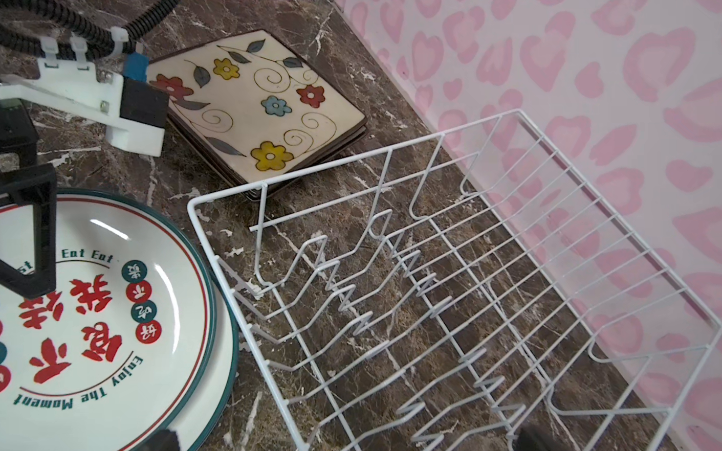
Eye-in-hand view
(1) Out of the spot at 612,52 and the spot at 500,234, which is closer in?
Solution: The spot at 612,52
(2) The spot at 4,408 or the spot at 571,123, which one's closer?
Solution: The spot at 4,408
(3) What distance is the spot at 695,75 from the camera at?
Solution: 14.8in
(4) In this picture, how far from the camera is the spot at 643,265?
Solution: 17.5in
